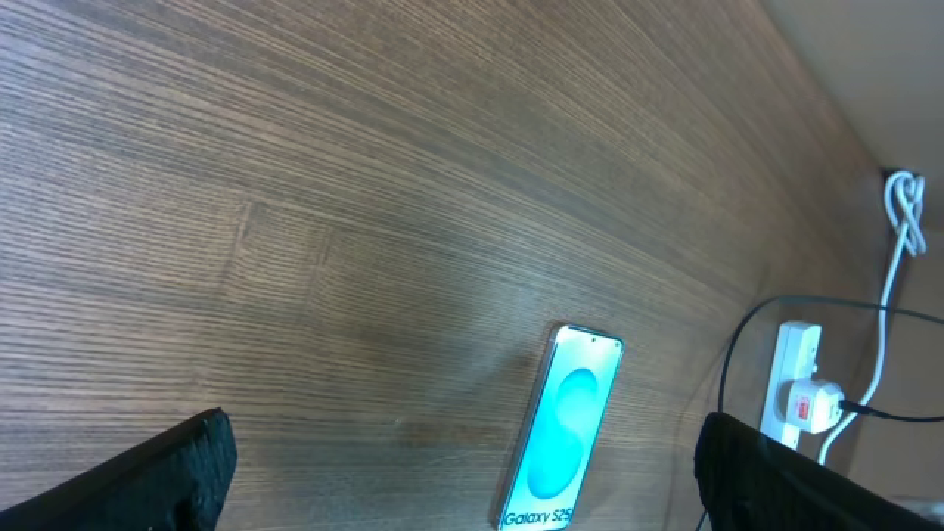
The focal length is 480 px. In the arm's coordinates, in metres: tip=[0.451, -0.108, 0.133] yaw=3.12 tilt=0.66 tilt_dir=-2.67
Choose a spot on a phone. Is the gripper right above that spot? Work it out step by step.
Phone: at (584, 351)
Where the gripper would land: (287, 297)
Gap right in the image ≈ 0.191 m
Gap up in the image ≈ -0.060 m
Image right, in the arm's axes = (cos(yaw), sin(yaw)) = (cos(3.12), sin(3.12)) = (-1.000, 0.022)
Image up, in the arm's axes = (-sin(yaw), cos(yaw)) = (-0.022, -1.000)
Move = gap right × image right + gap up × image up = 0.191 × (-1.000, 0.022) + (-0.060) × (-0.022, -1.000) = (-0.190, 0.064) m
Target = tip + move = (0.451, -0.108) + (-0.190, 0.064) = (0.261, -0.044) m
Length of the move = √((-0.190)² + 0.064²) = 0.200 m
Lined up (within 0.02 m)? 0.200 ≥ 0.02, so no
